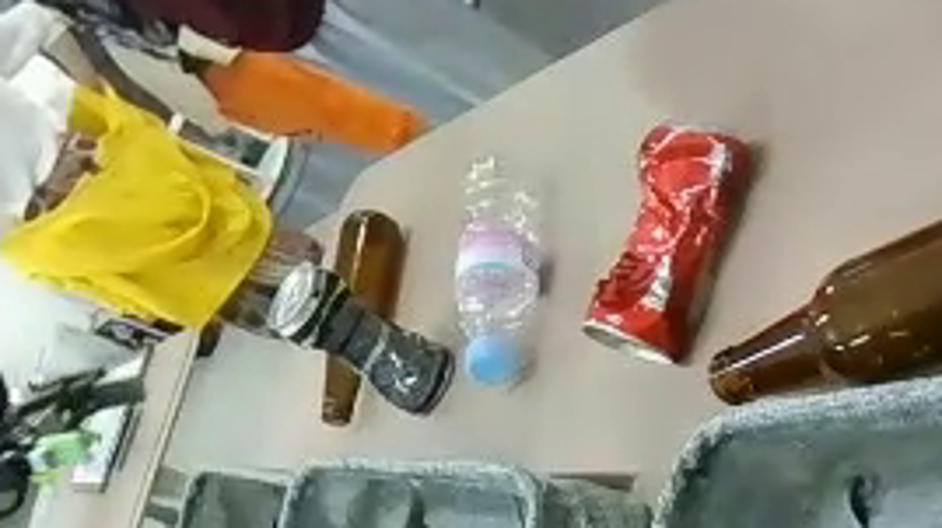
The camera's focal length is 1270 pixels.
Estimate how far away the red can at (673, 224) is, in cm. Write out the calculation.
True size ≈ 12.1 cm
Edges: (632, 350), (705, 131)
Apparent size = √((705 - 632)² + (350 - 131)²) = 231 px
Distance = focal length × true size / apparent size = 1270 × 12.1 / 231 = 66.5 cm
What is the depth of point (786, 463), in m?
0.470
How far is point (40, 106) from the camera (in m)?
2.606
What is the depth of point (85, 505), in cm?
277.9
